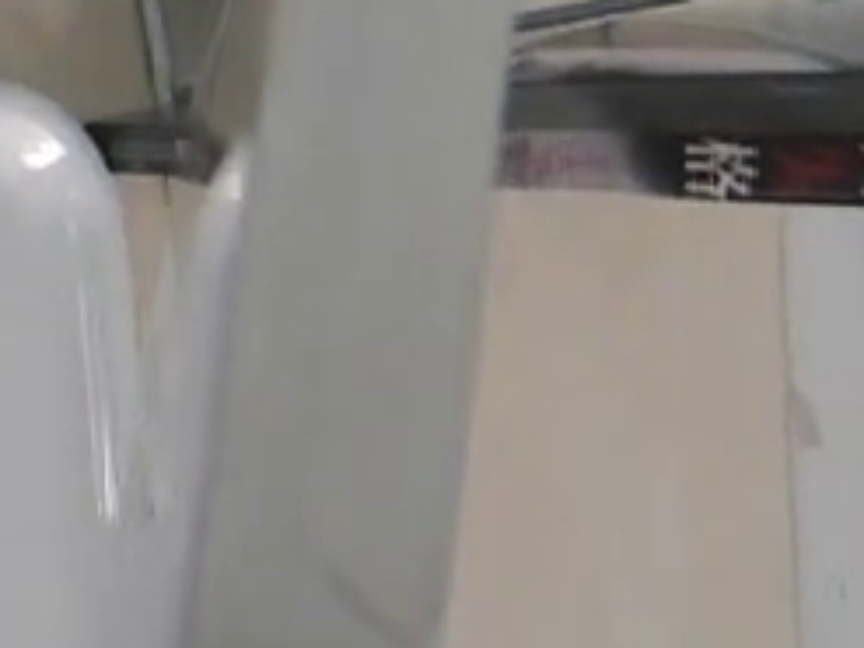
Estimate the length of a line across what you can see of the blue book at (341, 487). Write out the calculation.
Real size ≈ 1.2 cm
Opposite edges: (201, 473), (459, 500)
Size in pixels = √((459 - 201)² + (500 - 473)²) = 259 px
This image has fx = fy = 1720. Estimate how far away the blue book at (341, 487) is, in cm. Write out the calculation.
Depth = focal length × real size / size in pixels = 1720 × 1.2 / 259 = 8.0 cm
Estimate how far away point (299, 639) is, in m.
0.079
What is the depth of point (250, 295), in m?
0.080
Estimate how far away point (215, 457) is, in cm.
7.9
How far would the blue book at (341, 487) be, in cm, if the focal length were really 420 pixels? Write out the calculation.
Depth = focal length × real size / size in pixels = 420 × 1.2 / 259 = 1.9 cm
